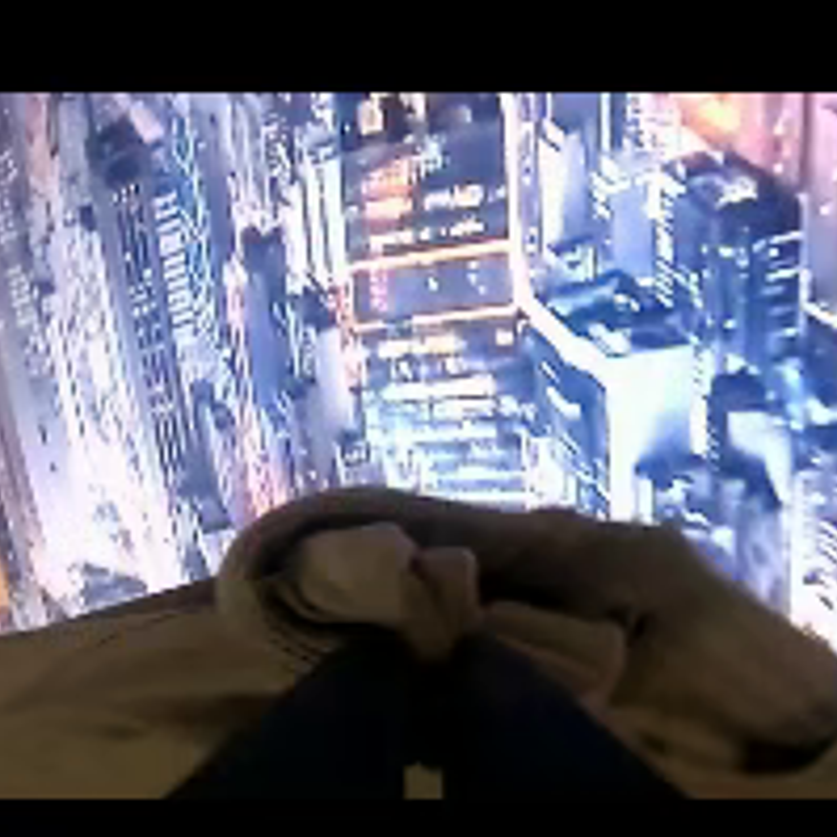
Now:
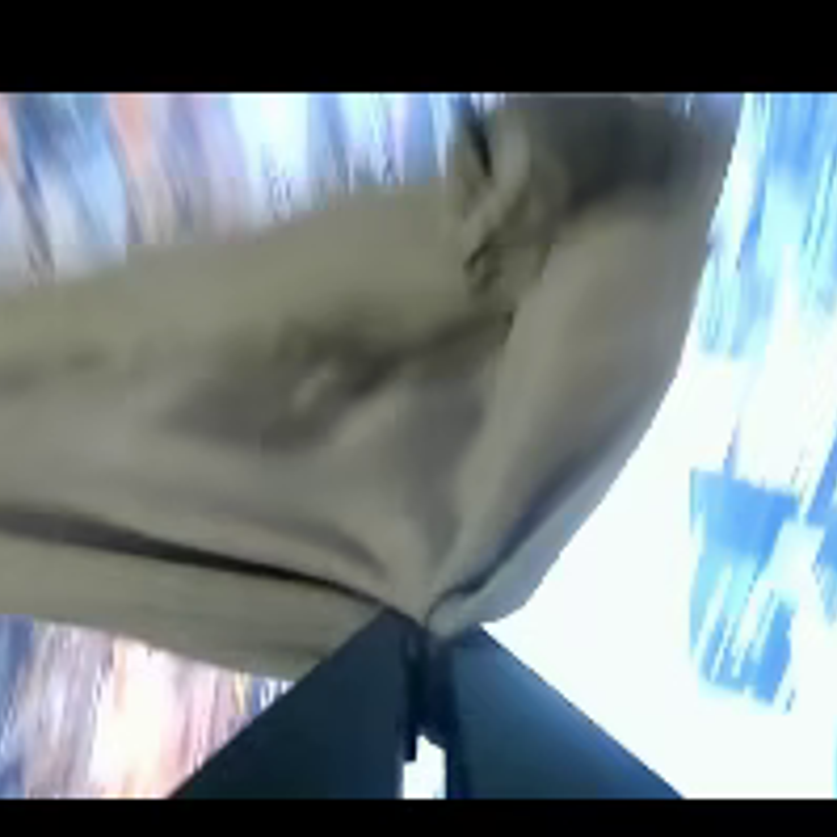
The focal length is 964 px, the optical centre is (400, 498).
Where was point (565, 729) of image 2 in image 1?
on the gripper
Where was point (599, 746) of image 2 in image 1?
on the gripper
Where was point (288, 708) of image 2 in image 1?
on the gripper
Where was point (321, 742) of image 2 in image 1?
on the gripper
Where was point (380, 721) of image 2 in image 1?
on the gripper
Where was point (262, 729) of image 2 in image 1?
on the gripper
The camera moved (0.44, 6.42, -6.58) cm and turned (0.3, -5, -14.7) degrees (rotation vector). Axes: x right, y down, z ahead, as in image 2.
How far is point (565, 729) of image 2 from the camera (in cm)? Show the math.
In image 1: it moves with the camera, so can't triangulate
Depth by eye ≈ 11.6 cm
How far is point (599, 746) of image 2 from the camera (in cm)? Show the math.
In image 1: it moves with the camera, so can't triangulate
Depth by eye ≈ 11.2 cm
